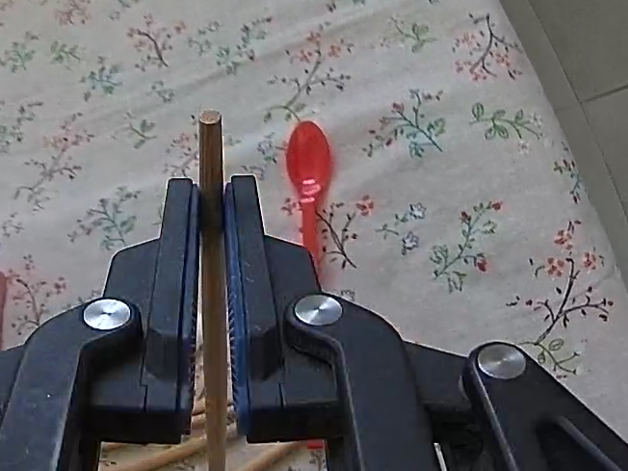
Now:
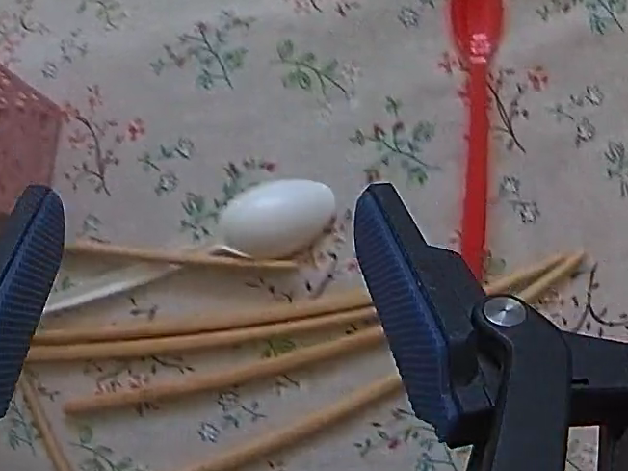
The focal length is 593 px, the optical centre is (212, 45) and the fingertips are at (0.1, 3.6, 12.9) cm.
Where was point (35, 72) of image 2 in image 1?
out of view
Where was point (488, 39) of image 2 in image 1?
[318, 182]
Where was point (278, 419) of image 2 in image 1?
out of view
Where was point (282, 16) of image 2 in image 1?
[162, 186]
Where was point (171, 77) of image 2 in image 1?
[83, 243]
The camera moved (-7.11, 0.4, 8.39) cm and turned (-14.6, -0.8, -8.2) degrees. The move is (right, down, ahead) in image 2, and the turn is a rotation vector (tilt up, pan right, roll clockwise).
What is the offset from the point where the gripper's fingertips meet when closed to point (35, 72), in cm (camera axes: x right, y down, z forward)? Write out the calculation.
In image 1: out of view, so can't triangulate
Depth ~ 34.6 cm
Right of the camera ~ -10.7 cm
Down from the camera ~ 1.6 cm
Offset = (right, down, depth) - fingertips = (-10.7, 1.6, 34.6) - (0.1, 3.6, 12.9) = (-10.8, -2.0, 21.7) cm
If I closed now, would that point be between the fingertips? no
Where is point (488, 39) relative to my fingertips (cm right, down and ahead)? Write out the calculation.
In image 1: (318, 182)
Lens distortion: too large to triangulate
Depth ~ 26.3 cm
Right of the camera ~ 13.3 cm
Down from the camera ~ -0.3 cm
Offset = (right, down, depth) - fingertips = (13.3, -0.3, 26.3) - (0.1, 3.6, 12.9) = (13.2, -3.9, 13.4) cm
If I closed now, would that point be between the fingertips? no
